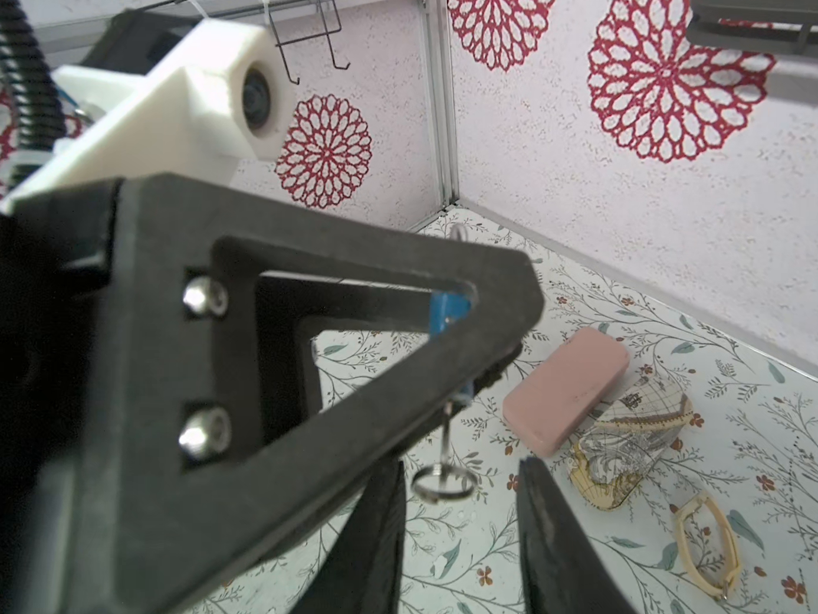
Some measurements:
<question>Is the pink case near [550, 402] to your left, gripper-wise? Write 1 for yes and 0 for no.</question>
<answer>0</answer>
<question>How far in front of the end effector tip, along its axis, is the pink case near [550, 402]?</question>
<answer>10.0 in from the fingertips.</answer>
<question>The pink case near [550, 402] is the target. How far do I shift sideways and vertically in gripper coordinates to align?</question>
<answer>Move 3.9 in to the right and 9.5 in down.</answer>
